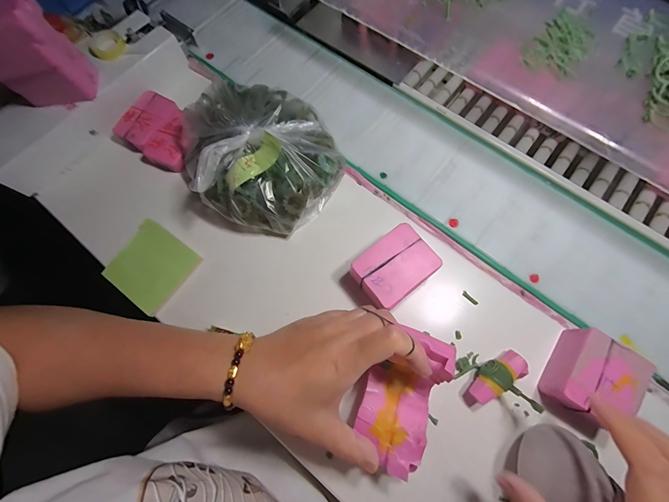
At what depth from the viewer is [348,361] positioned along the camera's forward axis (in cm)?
22.2

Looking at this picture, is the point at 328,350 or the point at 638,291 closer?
the point at 328,350

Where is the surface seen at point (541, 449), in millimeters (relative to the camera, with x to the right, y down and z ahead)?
(161, 154, 236)

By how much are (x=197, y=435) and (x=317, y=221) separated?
0.813 ft

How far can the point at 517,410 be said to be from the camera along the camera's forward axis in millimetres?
282

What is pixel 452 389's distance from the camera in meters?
0.289

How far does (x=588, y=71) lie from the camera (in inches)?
13.14

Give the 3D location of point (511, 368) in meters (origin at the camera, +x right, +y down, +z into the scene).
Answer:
(0.159, 0.106, 0.274)

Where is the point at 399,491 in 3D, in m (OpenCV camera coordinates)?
(0.057, 0.210, 0.266)

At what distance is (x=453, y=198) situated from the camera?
335mm

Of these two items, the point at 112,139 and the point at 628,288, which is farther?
the point at 112,139

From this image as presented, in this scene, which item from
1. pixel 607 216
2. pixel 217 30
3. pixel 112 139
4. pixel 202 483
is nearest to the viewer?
pixel 202 483

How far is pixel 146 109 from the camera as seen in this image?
1.217ft

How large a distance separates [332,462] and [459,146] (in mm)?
354

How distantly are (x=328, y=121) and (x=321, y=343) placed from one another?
261mm

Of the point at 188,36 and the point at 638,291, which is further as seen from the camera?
the point at 188,36

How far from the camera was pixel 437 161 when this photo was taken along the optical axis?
0.351m

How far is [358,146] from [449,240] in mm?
150

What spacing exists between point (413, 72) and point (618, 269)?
0.326 m

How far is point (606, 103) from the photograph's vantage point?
0.337 meters

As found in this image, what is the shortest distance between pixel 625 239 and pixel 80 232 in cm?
66.5

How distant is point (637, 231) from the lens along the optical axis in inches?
12.88

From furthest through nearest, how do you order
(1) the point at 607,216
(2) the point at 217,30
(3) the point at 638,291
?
(2) the point at 217,30 → (1) the point at 607,216 → (3) the point at 638,291
